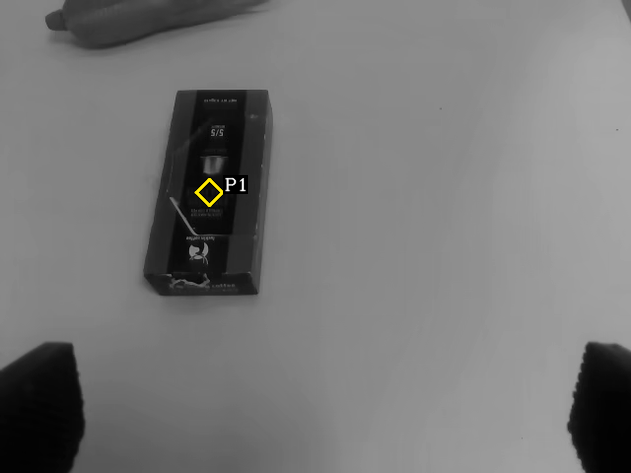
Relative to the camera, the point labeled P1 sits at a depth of 39.2 cm.
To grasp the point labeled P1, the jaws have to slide left.
